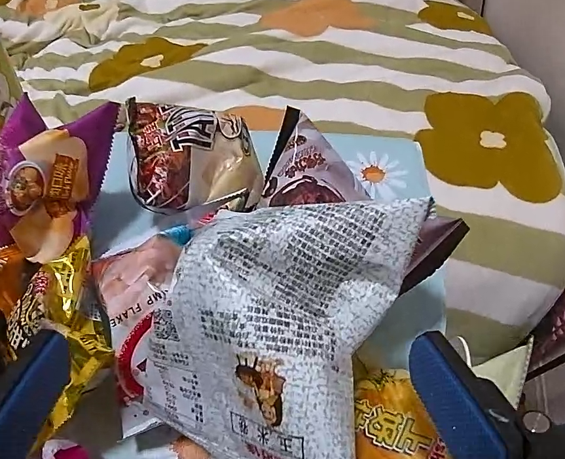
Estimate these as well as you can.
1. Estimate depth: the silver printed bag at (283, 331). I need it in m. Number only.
0.127
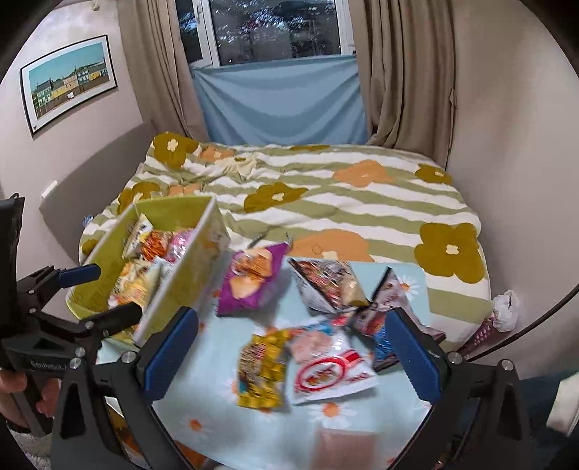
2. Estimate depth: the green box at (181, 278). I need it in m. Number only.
0.301
